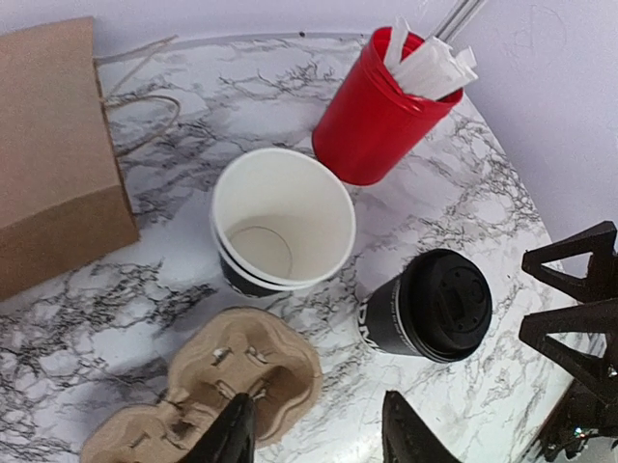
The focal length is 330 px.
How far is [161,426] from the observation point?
8.63 inches

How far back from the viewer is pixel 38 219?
154mm

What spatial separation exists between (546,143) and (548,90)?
10.5 centimetres

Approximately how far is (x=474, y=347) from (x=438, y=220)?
0.720 feet

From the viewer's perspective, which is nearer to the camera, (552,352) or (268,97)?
(552,352)

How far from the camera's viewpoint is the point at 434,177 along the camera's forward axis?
43.1 cm

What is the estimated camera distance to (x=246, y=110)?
363mm

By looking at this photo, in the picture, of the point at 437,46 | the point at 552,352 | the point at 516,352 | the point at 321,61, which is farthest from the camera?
the point at 321,61

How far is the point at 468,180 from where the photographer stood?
18.07 inches

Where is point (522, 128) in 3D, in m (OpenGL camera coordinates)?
(0.420, 0.221, -0.542)

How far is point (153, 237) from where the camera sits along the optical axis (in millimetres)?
279

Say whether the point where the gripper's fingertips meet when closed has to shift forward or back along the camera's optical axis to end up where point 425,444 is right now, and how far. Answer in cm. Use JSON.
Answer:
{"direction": "back", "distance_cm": 3.1}

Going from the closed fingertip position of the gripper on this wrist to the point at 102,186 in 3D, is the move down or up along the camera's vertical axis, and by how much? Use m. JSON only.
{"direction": "up", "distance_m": 0.085}

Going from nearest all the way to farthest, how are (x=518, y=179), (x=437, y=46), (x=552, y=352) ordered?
(x=552, y=352), (x=437, y=46), (x=518, y=179)

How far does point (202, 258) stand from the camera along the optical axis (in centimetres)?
28.9

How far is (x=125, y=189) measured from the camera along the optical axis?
28.0cm

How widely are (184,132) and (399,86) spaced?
0.23 meters

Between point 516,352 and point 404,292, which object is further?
point 516,352

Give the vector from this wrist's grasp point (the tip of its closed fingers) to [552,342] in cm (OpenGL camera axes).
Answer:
(13.5, -0.7, -5.2)

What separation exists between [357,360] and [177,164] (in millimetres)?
270

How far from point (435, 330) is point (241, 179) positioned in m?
0.16

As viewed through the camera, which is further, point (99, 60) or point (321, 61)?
point (321, 61)

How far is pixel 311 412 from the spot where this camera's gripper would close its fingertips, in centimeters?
20.9

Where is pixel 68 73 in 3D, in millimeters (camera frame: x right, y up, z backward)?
(-205, 137, -193)

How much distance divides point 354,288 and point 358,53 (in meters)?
0.39

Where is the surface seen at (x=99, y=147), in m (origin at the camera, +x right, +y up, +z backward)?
(-0.142, 0.060, -0.178)

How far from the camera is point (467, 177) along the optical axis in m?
0.46
